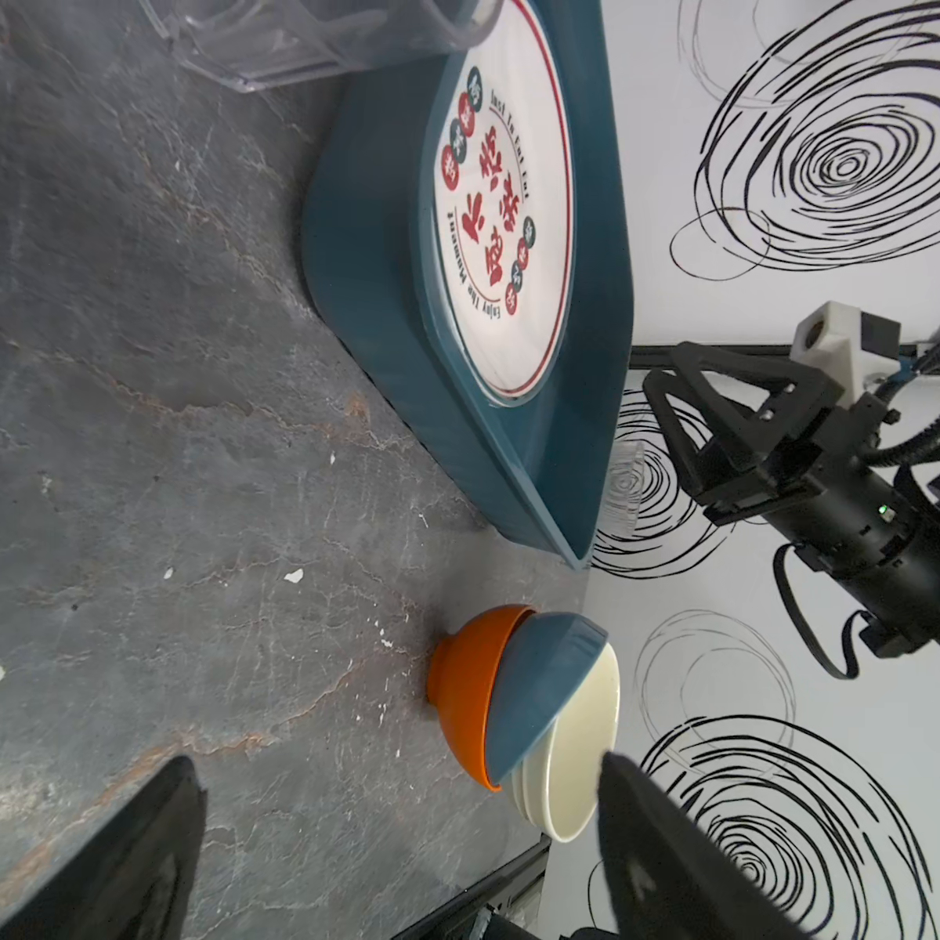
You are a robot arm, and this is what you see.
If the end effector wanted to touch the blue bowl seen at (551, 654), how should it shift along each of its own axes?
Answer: Measured from the fingertips in the gripper's frame, the blue bowl seen at (551, 654) lies 91 millimetres right, 138 millimetres down and 171 millimetres forward.
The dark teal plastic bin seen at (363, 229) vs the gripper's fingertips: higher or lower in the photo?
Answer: In the photo, the dark teal plastic bin seen at (363, 229) appears higher than the gripper's fingertips.
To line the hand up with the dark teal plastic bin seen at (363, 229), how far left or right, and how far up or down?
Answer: Translate 11 millimetres left and 78 millimetres up.
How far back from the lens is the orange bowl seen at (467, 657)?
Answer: Roughly 332 millimetres from the viewpoint.
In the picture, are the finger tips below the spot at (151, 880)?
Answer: No.
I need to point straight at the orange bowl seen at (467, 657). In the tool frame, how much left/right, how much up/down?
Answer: The gripper should go 44 millimetres right and 156 millimetres down.
